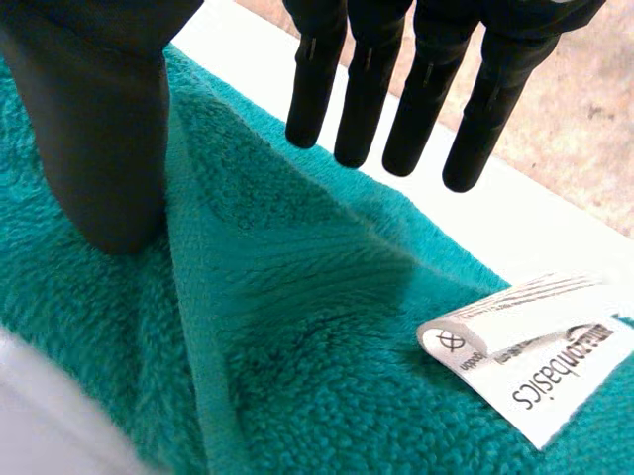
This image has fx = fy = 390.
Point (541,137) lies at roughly 50.1 centimetres from the camera.
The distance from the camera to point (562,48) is 45.4 centimetres.
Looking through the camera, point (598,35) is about 43.7 centimetres away.
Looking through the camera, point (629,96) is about 45.1 centimetres away.
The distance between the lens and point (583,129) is 48.0 centimetres.
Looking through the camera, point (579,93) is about 46.7 centimetres away.
